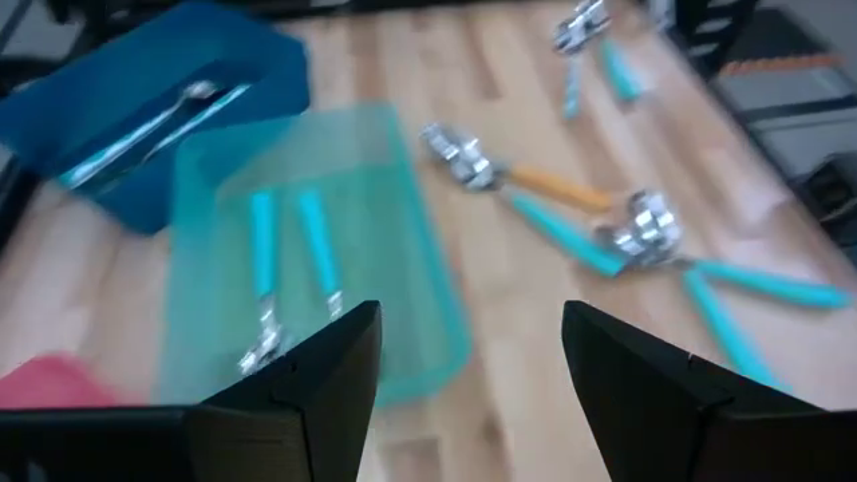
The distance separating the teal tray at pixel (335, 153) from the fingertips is 35 centimeters.
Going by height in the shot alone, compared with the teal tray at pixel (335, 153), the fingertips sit lower.
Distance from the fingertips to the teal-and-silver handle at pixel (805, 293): 36 centimeters.
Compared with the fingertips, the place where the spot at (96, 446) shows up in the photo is lower.
